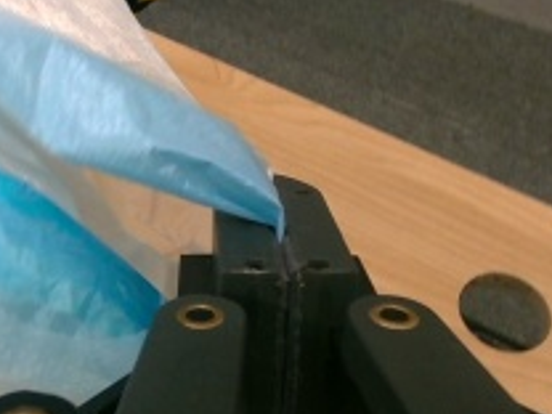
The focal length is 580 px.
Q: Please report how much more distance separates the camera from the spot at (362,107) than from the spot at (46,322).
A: About 113.0 cm
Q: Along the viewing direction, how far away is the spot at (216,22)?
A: About 142.2 cm
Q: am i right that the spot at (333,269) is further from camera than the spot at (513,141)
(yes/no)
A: No
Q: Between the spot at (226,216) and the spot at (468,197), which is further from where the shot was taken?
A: The spot at (468,197)
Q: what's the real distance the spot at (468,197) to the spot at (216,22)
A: About 115.5 cm
